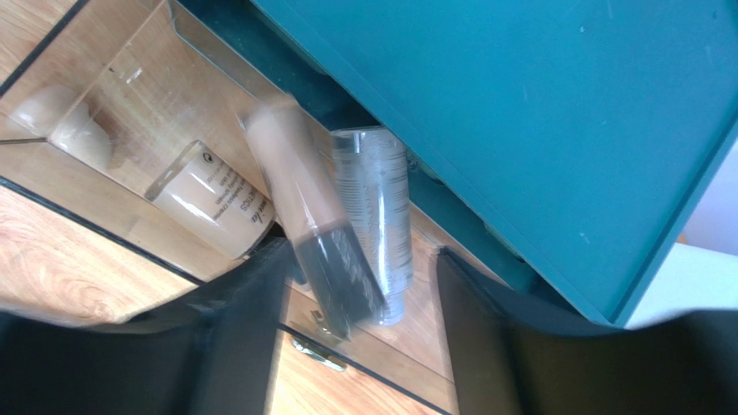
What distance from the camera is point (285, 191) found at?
0.497 feet

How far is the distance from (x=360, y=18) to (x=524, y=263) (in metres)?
0.25

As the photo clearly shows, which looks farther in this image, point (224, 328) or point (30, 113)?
point (30, 113)

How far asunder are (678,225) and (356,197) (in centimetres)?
23.4

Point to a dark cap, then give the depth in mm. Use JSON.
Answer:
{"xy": [338, 273], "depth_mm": 152}

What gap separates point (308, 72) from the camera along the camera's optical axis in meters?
0.21

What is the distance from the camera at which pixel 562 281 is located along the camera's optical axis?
0.707 feet

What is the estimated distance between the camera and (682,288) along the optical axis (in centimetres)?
36.6

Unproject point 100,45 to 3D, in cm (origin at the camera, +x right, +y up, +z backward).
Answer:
(-17.2, 10.5, -23.9)

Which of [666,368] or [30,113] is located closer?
[666,368]

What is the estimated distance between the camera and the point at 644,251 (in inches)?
9.81

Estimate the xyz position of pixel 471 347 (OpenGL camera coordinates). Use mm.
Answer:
(29, -38, -99)

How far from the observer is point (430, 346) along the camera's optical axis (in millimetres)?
393

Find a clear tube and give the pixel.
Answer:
(373, 208)

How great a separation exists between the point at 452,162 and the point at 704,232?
40.2 centimetres

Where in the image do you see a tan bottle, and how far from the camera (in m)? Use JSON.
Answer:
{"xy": [212, 199], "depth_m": 0.165}

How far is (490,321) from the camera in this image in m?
0.08

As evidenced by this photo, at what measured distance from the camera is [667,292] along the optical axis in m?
0.37

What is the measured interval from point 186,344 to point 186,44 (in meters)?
0.26

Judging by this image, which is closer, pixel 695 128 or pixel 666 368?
pixel 666 368
